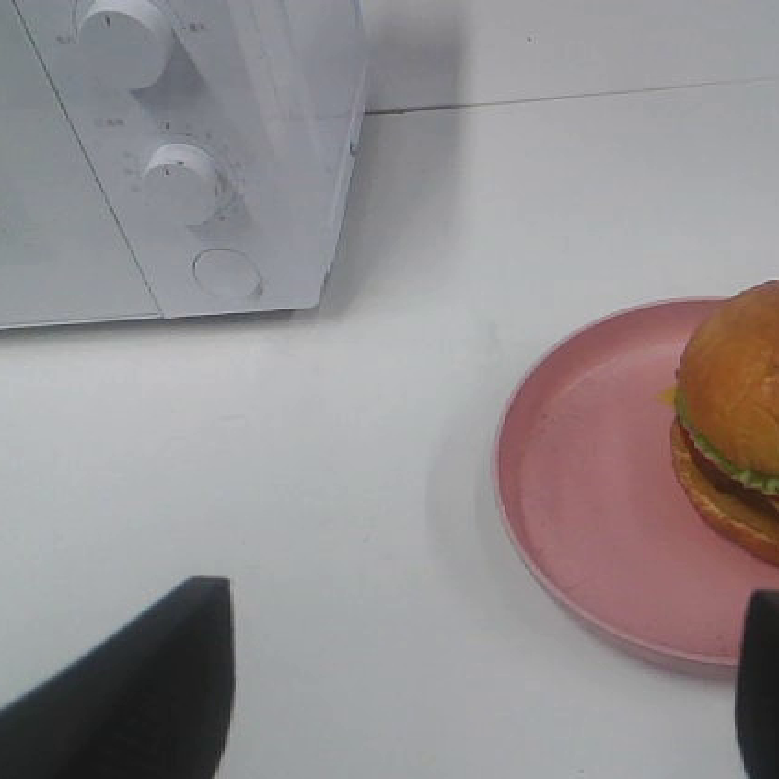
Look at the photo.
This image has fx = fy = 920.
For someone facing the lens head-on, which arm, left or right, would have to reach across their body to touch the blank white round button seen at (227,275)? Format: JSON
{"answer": "left"}

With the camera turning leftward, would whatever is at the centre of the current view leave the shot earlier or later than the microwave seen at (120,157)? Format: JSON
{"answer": "earlier"}

